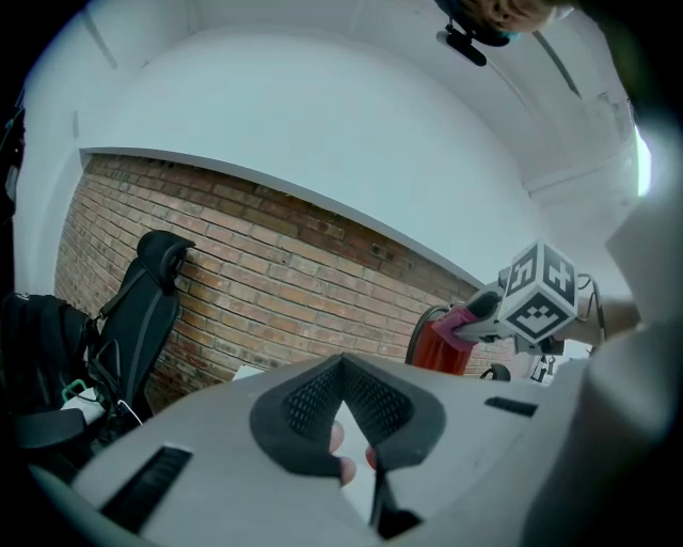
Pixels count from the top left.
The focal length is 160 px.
Is the distance from the camera to point (345, 149) smaller than the distance from the camera to point (463, 181)?
Answer:
yes
Estimate, in the real 3D scene, the distance from the brick wall at (267, 267) to point (463, 181). Give it in inches. Leave out the unit.
Answer:
41.7
What's the as-the-crow-flies distance from point (245, 255) to point (345, 149) in inches? Leave out the unit.
Answer:
21.7
Work out how far point (469, 220) is from point (251, 316). Give it in inches. Leave out the unit.
Answer:
42.7
What is the depth value of point (301, 212) in inches? Leave out the unit.
Answer:
24.4
Quick one: depth of the brick wall at (267, 267) in inches? Leave out the unit.
Answer:
23.0
Range to point (251, 316) in inches? Leave out the unit.
Answer:
22.0
